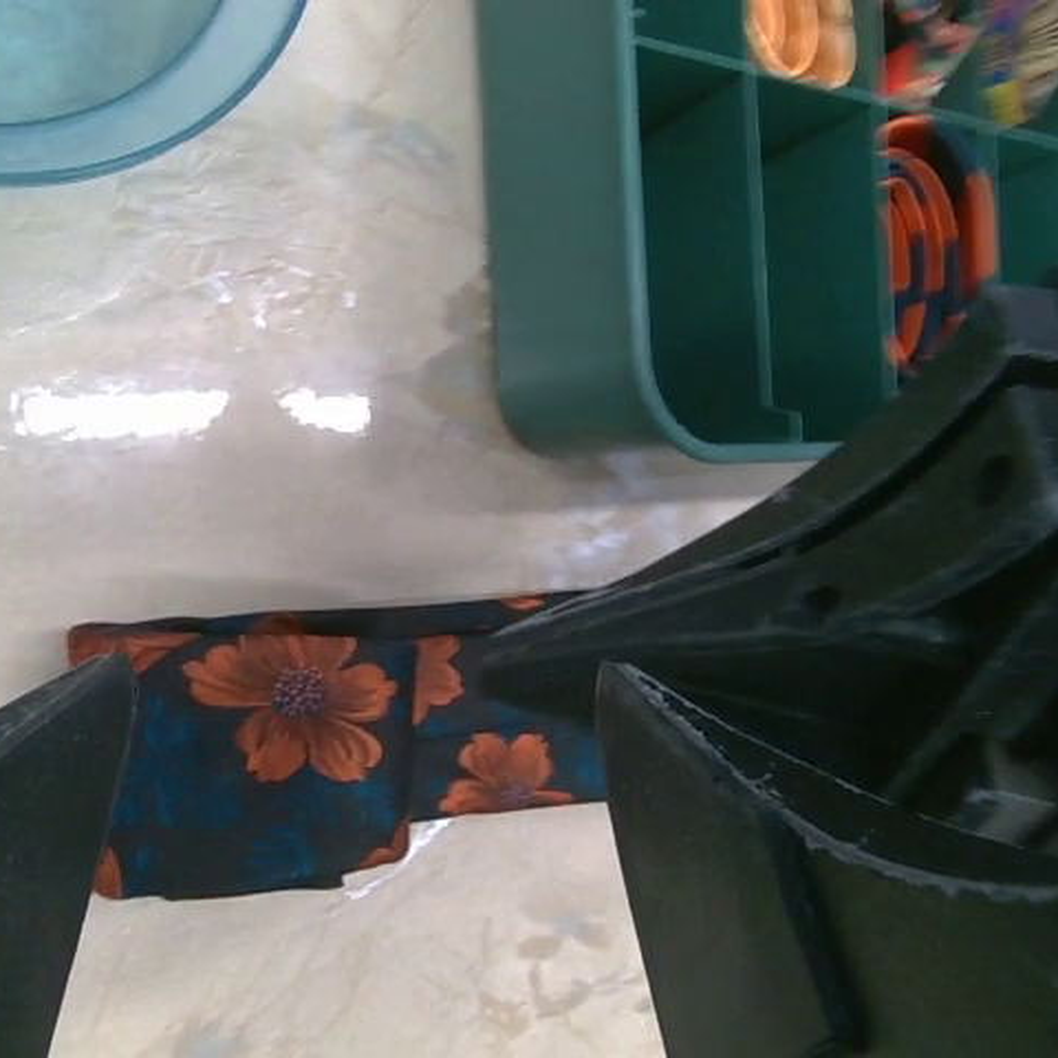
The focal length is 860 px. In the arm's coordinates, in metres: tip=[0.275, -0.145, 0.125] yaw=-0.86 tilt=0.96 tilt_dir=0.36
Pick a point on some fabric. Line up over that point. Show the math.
Fabric: pixel (298, 737)
Where the gripper would land: (245, 645)
Offset right in the picture ≈ 0.014 m
Offset up in the picture ≈ -0.024 m
Picture right, in the arm's axes = (cos(yaw), sin(yaw)) = (cos(-0.86), sin(-0.86)) = (0.652, -0.758)
Picture up, in the arm's axes = (-sin(yaw), cos(yaw)) = (0.758, 0.652)
Move = offset right × picture right + offset up × picture up = 0.014 × (0.652, -0.758) + (-0.024) × (0.758, 0.652) = (-0.009, -0.026) m
Goal = tip + move = (0.275, -0.145) + (-0.009, -0.026) = (0.266, -0.171) m
Distance to move = √((-0.009)² + (-0.026)²) = 0.028 m
Lined up before moving (within 0.02 m)? 0.028 ≥ 0.02, so no
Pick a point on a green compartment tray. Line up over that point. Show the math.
Green compartment tray: pixel (691, 285)
Where the gripper would land: (245, 645)
Offset right in the picture ≈ 0.146 m
Offset up in the picture ≈ 0.110 m
Picture right, in the arm's axes = (cos(yaw), sin(yaw)) = (cos(-0.86), sin(-0.86)) = (0.652, -0.758)
Picture up, in the arm's axes = (-sin(yaw), cos(yaw)) = (0.758, 0.652)
Move = offset right × picture right + offset up × picture up = 0.146 × (0.652, -0.758) + 0.110 × (0.758, 0.652) = (0.179, -0.039) m
Goal = tip + move = (0.275, -0.145) + (0.179, -0.039) = (0.454, -0.184) m
Distance to move = √(0.179² + (-0.039)²) = 0.183 m
Lined up before moving (within 0.02 m)? 0.183 ≥ 0.02, so no
